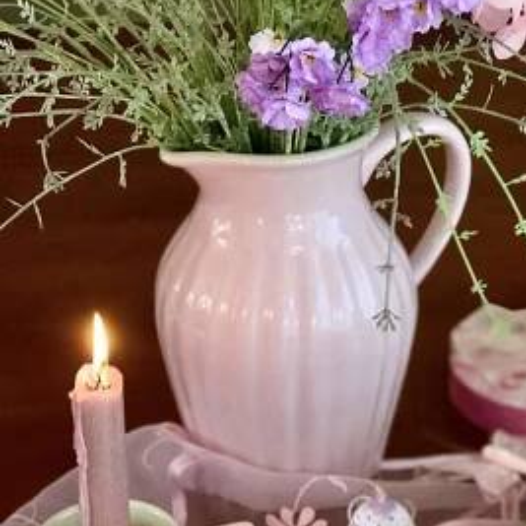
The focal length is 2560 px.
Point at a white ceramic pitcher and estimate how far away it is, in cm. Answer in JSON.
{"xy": [294, 300], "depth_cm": 144.2}
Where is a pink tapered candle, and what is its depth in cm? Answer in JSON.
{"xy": [101, 461], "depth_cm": 133.8}
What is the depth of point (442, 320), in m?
1.735
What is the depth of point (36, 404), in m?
1.608
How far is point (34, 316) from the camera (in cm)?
171.3
